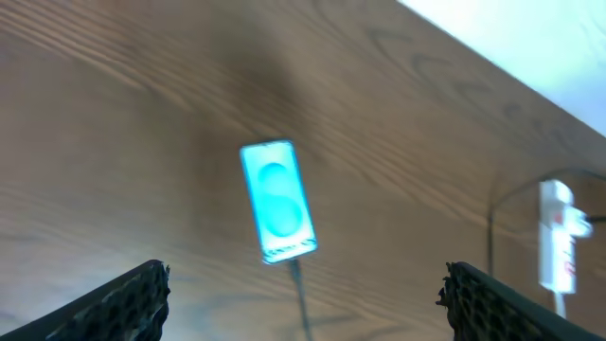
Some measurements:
which nearer the surface at column 364, row 132 vs the surface at column 130, row 260: surface at column 130, row 260
camera-nearest of the surface at column 386, row 278 and the surface at column 72, row 171: surface at column 72, row 171
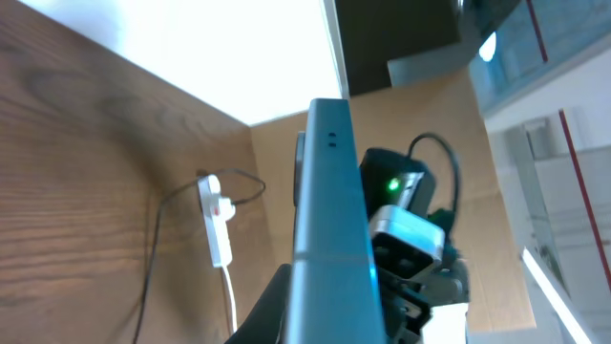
which nearer the surface at column 563, row 228 vs the surface at column 446, row 75: surface at column 446, row 75
camera-nearest of the surface at column 529, row 50 and the surface at column 447, row 194: surface at column 447, row 194
